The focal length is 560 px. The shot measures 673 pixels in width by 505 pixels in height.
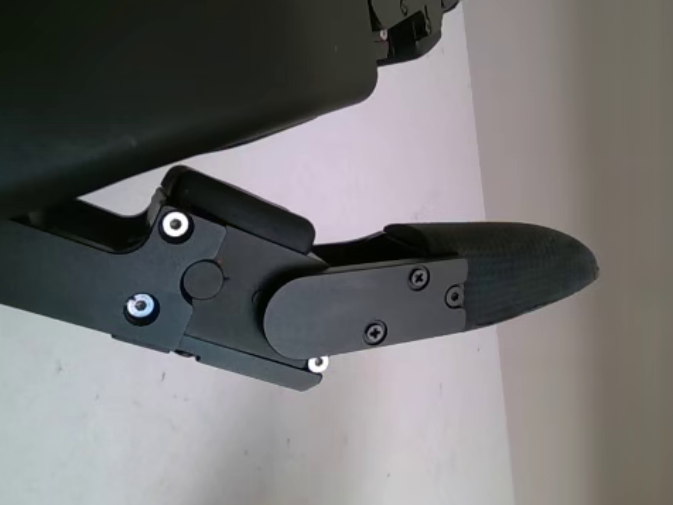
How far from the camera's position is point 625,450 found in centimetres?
39.3

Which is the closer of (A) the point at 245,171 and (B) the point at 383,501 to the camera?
(A) the point at 245,171

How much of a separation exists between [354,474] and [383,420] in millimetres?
29

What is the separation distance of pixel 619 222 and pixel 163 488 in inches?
11.53

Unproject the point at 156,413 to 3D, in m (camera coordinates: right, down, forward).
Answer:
(-0.054, 0.048, 0.167)

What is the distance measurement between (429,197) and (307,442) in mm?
139

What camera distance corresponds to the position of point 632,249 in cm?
33.8

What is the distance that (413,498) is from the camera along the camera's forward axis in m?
0.29

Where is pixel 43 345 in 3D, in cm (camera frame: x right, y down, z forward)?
(-7.4, 2.3, 14.0)

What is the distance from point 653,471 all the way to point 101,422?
37.9cm

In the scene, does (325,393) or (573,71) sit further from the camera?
(573,71)

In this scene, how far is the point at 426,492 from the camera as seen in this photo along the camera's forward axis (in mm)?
300

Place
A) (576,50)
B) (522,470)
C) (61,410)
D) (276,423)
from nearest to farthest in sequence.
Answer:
(61,410) < (276,423) < (576,50) < (522,470)

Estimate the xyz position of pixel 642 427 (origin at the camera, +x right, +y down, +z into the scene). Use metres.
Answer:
(0.205, 0.117, 0.379)

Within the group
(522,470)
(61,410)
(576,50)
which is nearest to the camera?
(61,410)

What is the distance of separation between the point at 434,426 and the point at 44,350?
22.0 centimetres

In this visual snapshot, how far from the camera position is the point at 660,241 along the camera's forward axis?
326 millimetres

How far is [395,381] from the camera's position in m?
0.27

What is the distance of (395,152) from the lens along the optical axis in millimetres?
267

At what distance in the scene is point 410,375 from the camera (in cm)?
28.4

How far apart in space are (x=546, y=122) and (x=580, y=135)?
0.02m

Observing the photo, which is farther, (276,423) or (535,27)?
(535,27)

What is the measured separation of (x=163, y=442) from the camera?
16.9 centimetres
